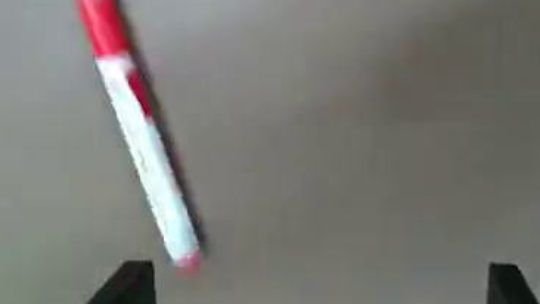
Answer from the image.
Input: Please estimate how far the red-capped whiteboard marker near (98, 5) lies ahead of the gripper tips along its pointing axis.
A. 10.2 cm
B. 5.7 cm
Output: A.
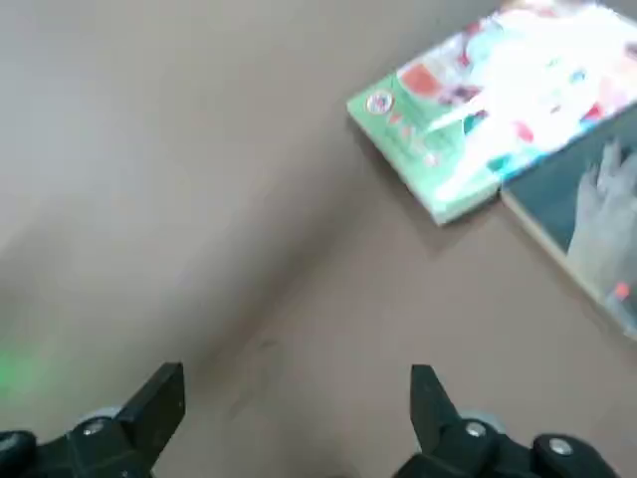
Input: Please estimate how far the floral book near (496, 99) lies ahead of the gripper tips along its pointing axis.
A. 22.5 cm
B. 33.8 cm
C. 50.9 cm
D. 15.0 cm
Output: A.
